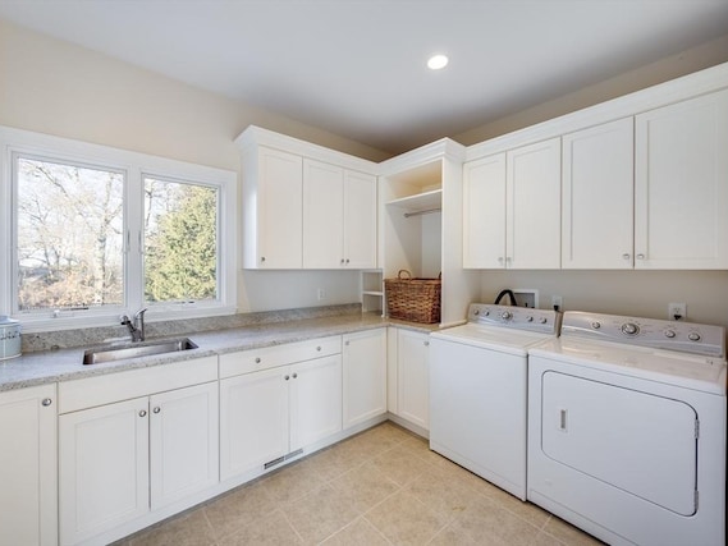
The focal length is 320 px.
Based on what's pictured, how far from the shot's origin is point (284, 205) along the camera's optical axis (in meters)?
2.50

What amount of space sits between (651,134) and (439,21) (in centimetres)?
135

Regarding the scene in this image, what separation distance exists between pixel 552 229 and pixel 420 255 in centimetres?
138

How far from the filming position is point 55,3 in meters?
1.59

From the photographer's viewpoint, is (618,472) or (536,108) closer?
(618,472)

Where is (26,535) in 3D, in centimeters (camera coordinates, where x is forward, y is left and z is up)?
(132, 147, -114)

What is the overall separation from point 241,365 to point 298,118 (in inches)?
85.6

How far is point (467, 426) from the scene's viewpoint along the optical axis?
2187mm

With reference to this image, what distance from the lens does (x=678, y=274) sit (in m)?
2.05

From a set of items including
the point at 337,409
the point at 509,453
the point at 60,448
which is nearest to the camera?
the point at 60,448

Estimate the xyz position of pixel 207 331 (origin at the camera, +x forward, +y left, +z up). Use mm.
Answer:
(2336, 1175, -442)

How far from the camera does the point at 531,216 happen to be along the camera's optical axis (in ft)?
7.71

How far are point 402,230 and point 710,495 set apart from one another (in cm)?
255

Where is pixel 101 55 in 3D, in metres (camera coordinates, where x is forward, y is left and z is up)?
(1.97, 1.68, 1.39)

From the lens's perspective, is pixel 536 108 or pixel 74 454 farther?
pixel 536 108

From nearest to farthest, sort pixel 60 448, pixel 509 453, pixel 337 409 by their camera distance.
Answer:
pixel 60 448 → pixel 509 453 → pixel 337 409

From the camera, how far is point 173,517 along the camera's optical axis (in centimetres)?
172

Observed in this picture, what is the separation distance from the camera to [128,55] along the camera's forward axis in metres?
1.99

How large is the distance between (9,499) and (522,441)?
252 centimetres

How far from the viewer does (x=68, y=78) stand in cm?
186

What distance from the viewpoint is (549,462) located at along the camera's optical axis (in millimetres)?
1827

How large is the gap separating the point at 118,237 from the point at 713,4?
11.9 ft

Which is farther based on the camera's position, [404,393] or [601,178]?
[404,393]
